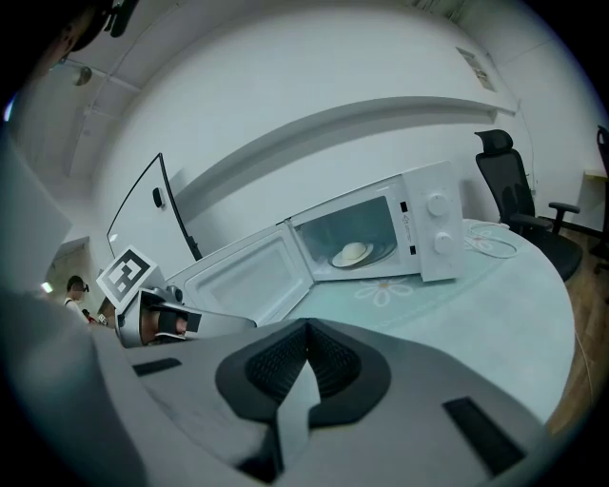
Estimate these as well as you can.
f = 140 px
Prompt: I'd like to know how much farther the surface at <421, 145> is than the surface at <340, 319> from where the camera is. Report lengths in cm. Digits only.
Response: 34.3

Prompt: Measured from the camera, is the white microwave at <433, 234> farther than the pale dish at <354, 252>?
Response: No.

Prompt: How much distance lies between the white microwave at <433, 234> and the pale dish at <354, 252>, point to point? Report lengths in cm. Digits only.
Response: 23.3

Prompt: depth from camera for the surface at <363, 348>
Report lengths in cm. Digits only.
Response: 6.1

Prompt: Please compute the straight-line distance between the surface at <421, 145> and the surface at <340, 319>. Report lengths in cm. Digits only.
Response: 109.6

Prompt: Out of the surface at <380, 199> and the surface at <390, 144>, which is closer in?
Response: surface at <380, 199>

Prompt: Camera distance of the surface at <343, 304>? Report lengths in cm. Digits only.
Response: 35.6

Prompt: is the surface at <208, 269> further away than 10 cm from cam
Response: Yes.

